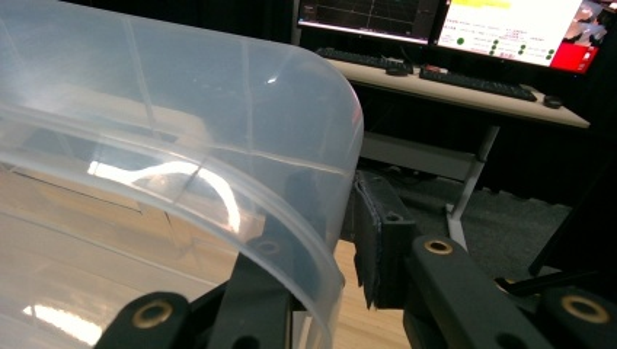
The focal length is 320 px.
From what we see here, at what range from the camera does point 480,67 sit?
1445 millimetres

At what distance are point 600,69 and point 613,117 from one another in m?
0.557

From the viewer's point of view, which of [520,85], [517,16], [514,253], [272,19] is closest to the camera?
[517,16]

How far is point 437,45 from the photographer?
1.381 metres

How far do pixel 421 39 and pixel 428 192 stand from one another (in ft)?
3.092

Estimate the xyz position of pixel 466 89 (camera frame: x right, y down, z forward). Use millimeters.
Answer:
(609, -330, 1202)

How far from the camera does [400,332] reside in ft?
1.169

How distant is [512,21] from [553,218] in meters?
1.295

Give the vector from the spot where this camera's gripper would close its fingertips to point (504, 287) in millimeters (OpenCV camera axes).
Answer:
(799, 450, 1173)

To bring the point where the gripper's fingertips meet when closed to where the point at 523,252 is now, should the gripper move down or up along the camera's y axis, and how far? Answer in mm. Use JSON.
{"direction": "down", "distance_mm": 384}

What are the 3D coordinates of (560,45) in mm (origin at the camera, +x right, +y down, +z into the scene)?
(1032, -529, 1275)

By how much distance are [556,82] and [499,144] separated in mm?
556

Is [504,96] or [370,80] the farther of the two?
[504,96]

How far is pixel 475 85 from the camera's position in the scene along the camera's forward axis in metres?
1.231

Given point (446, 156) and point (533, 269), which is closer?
point (533, 269)

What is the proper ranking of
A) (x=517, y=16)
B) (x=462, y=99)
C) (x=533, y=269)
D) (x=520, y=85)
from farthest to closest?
(x=520, y=85)
(x=517, y=16)
(x=533, y=269)
(x=462, y=99)

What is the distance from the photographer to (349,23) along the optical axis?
4.769 feet

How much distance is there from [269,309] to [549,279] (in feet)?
4.634

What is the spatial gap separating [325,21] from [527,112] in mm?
941

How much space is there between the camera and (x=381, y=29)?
4.686 feet

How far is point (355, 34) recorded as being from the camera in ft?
4.824

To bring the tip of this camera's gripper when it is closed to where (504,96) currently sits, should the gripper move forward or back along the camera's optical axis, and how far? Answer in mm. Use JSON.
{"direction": "forward", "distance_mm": 1062}

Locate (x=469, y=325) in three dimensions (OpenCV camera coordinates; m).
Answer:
(0.025, 0.023, 0.049)

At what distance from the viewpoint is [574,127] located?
94.2cm

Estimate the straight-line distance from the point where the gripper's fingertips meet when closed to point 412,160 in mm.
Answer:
1660

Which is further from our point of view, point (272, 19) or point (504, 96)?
point (272, 19)

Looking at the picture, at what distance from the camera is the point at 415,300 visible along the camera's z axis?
7.1 centimetres
